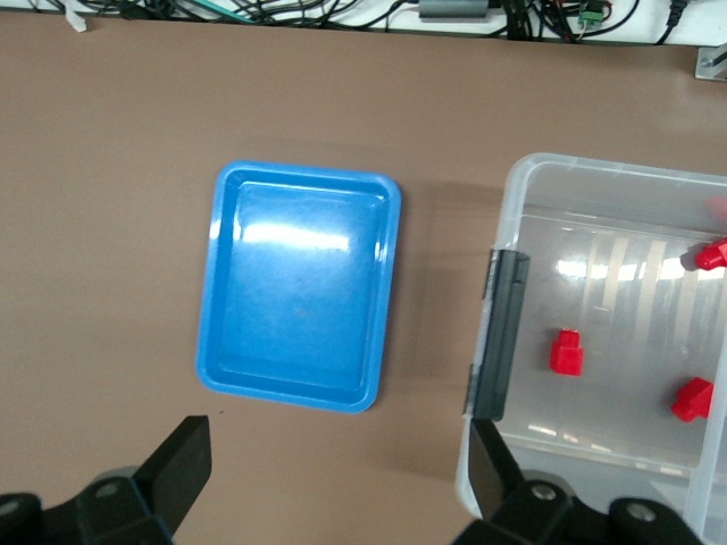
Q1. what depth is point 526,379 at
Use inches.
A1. Close to 23.8 inches.

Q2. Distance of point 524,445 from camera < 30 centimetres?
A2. nope

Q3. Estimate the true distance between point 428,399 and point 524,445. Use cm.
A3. It comes to 14.5 centimetres.

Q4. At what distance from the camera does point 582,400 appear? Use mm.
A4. Maybe 598 millimetres.

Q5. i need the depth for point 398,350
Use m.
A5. The camera is 0.625 metres from point 398,350.

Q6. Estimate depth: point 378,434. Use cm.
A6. I'd say 63.0 centimetres.

